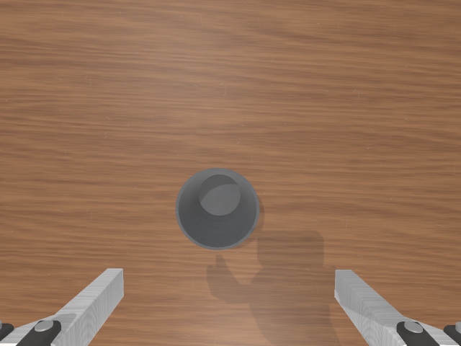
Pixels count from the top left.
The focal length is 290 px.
**Question:** What is the depth gap between the gripper fingertips and the cup at (x=217, y=208), along the approach direction only? No need to be exact. Write numbers in words.
**Answer:** Two hundred forty-two millimetres.

**Question:** Distance from the end of the fingers to the spot at pixel (x=194, y=321), please. No need to be exact. Write numbers in words.
**Answer:** Three hundred ten millimetres.

**Question:** Across and up/down, how far is the spot at pixel (x=347, y=318) from where the TCP is pointing? No need to be exact. Write numbers in words.
**Answer:** One hundred sixty-three millimetres to the right, then one hundred seventy-four millimetres down.

